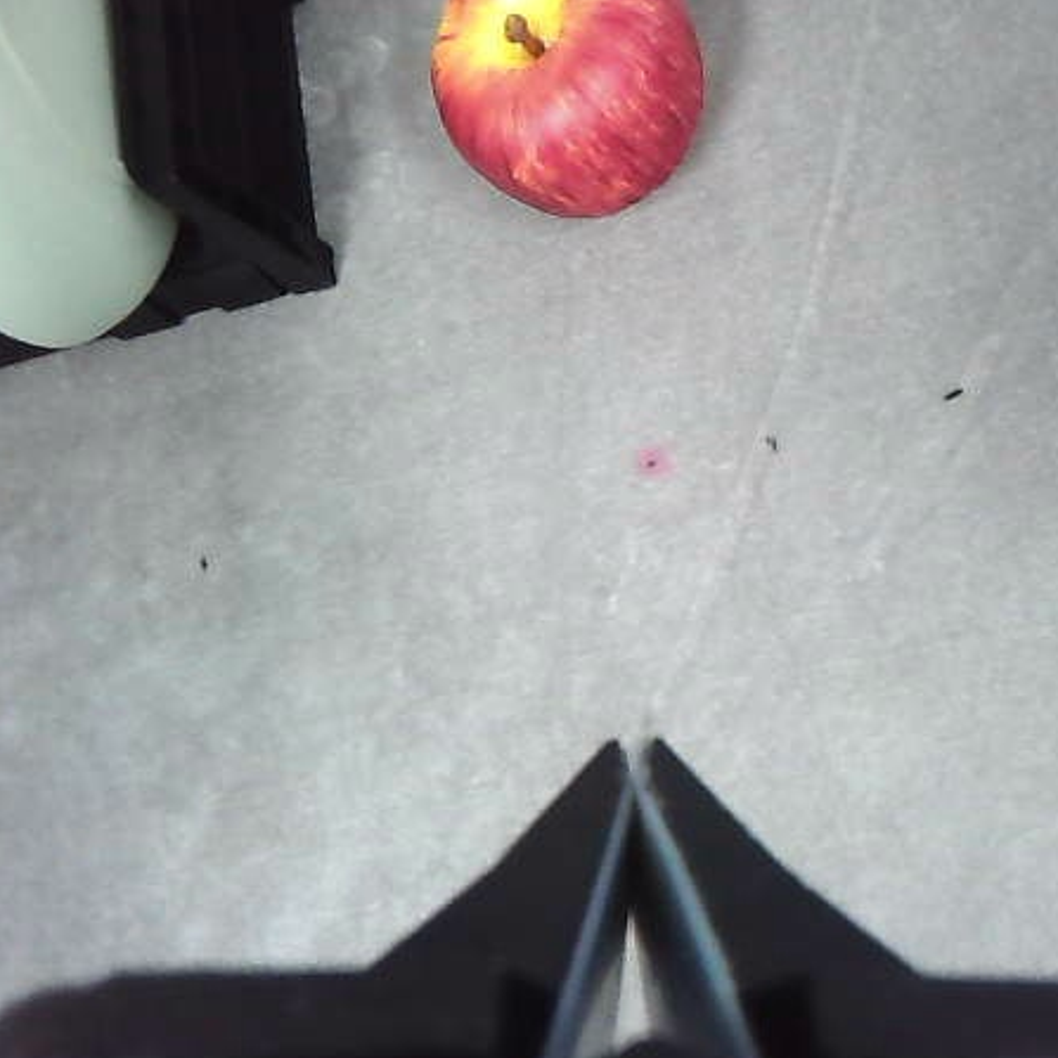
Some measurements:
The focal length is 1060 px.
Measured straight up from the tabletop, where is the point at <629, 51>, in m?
0.060 m

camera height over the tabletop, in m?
0.307 m

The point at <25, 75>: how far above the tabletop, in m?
0.120 m

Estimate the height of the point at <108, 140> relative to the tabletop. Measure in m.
0.083 m

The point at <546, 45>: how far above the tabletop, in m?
0.056 m

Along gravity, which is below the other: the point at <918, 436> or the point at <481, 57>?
the point at <918, 436>

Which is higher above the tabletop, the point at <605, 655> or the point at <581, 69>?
the point at <581, 69>

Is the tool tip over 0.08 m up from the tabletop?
yes

